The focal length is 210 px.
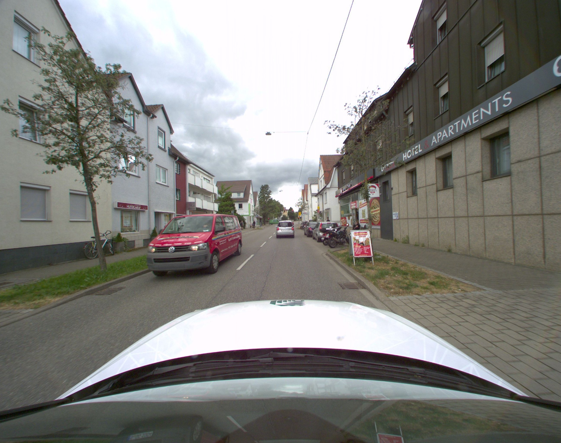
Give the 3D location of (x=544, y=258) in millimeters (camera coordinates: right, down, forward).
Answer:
(6423, 935, 5185)

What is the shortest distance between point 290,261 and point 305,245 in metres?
4.77

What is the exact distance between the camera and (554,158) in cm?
491

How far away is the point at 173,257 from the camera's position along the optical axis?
235 inches

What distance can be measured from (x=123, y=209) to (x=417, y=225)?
16128 millimetres

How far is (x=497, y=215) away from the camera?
627 cm

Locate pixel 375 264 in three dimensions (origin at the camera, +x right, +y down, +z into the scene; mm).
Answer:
(2930, 1398, 6736)

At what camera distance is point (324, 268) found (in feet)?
21.7

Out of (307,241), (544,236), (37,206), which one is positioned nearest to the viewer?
(544,236)

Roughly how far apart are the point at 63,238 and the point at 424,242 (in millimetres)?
15690

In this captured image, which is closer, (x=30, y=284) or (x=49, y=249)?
(x=30, y=284)

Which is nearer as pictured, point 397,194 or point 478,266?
point 478,266

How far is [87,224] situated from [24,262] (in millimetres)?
2731

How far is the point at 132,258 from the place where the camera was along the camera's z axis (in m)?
9.37

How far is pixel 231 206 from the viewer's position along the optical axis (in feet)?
152

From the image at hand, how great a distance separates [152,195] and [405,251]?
16.2m

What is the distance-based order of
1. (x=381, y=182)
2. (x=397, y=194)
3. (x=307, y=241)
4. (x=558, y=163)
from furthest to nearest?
(x=307, y=241)
(x=381, y=182)
(x=397, y=194)
(x=558, y=163)

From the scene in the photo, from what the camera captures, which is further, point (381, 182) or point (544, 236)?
point (381, 182)

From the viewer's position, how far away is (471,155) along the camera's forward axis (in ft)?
23.3

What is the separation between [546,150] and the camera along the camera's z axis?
5.07 m

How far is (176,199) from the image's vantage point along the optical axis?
18491 mm

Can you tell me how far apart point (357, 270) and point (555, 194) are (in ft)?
15.8

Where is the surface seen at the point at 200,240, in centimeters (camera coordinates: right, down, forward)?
(-258, 62, 644)
